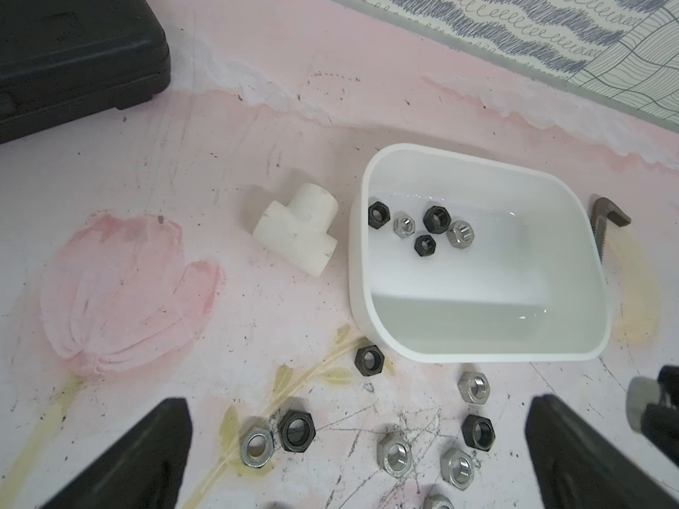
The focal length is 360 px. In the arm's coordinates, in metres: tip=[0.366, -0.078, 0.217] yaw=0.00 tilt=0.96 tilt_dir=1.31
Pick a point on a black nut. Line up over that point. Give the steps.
Black nut: at (296, 439)
Spot straight below the gripper: (268, 405)
Offset right in the image ~ 0.021 m
Offset up in the image ~ -0.020 m
Image right, in the arm's axes = (cos(yaw), sin(yaw)) = (cos(0.00), sin(0.00)) = (1.000, 0.000)
Image up, in the arm's axes = (-sin(yaw), cos(yaw)) = (0.000, 1.000)
Move = offset right * image right + offset up * image up = 0.021 * (1.000, 0.000) + (-0.020) * (0.000, 1.000) = (0.021, -0.020) m
Goal = tip + move = (0.366, -0.078) + (0.021, -0.020) = (0.387, -0.098) m
Length of the move = sqrt(0.021**2 + (-0.020)**2) = 0.029 m
Lined up before moving (within 0.02 m)? 0.029 >= 0.02, so no
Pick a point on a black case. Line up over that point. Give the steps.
Black case: at (7, 32)
Spot straight below the gripper: (268, 405)
Offset right in the image ~ -0.195 m
Offset up in the image ~ 0.202 m
Image right, in the arm's axes = (cos(yaw), sin(yaw)) = (cos(0.00), sin(0.00)) = (1.000, 0.000)
Image up, in the arm's axes = (-sin(yaw), cos(yaw)) = (0.000, 1.000)
Move = offset right * image right + offset up * image up = -0.195 * (1.000, 0.000) + 0.202 * (0.000, 1.000) = (-0.195, 0.202) m
Goal = tip + move = (0.366, -0.078) + (-0.195, 0.202) = (0.171, 0.124) m
Length of the move = sqrt((-0.195)**2 + 0.202**2) = 0.281 m
Lined up before moving (within 0.02 m)? 0.281 >= 0.02, so no
